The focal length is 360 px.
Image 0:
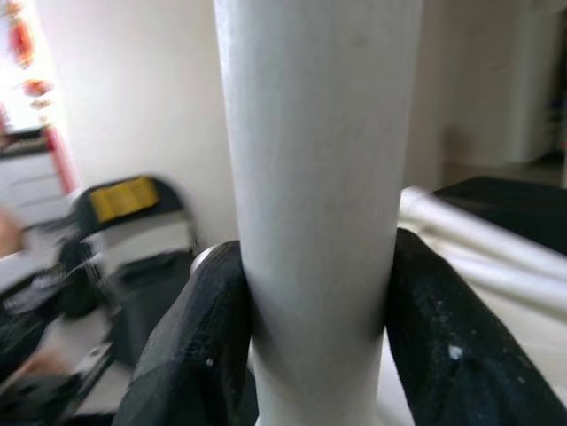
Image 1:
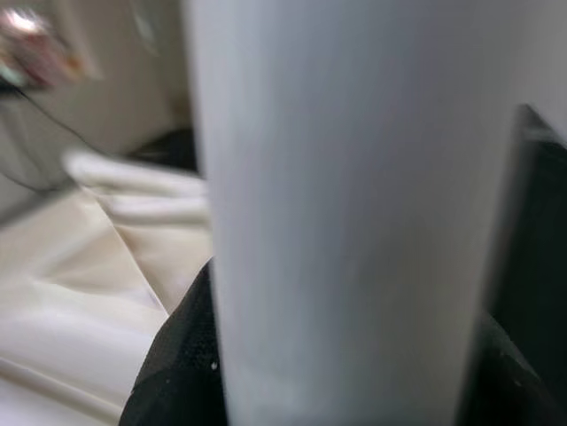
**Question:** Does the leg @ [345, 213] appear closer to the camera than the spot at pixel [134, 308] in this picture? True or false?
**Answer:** True

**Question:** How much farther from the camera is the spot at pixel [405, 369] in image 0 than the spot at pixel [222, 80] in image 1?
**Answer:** 2.6 centimeters

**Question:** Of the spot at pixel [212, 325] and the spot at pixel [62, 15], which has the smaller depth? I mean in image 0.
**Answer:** The spot at pixel [212, 325]

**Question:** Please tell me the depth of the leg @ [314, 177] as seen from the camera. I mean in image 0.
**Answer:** 6.1 centimeters

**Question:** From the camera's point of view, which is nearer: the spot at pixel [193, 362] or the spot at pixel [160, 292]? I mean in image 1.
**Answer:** The spot at pixel [193, 362]

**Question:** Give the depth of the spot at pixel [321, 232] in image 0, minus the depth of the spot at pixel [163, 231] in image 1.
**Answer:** -26.8 centimeters

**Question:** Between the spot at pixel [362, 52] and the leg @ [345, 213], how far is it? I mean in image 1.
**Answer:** 1.9 centimeters

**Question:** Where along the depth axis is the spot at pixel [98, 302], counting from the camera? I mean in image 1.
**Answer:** 27.1 centimeters

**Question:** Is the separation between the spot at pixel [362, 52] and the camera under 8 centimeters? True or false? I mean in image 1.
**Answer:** True

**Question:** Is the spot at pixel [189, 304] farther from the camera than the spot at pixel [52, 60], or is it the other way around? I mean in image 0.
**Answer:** The spot at pixel [52, 60]

